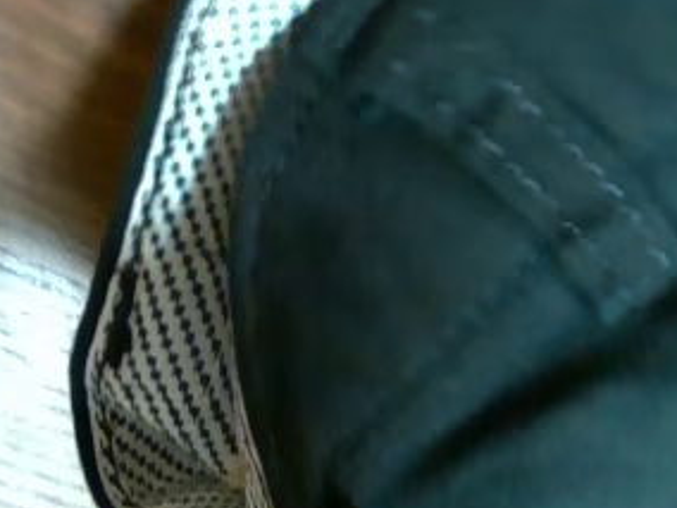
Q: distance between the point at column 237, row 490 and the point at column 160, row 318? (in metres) Best guess: 0.022 m.
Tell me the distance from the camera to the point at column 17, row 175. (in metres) 0.078 m from the camera.
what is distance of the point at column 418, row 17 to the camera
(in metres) Around 0.079 m.
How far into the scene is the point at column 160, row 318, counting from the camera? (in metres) It's about 0.084 m away.
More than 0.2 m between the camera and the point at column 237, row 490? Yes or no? no
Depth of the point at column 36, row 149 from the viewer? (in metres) About 0.078 m from the camera.
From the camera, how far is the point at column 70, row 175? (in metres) It's 0.080 m away.
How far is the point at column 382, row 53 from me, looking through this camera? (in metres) I'd estimate 0.079 m.
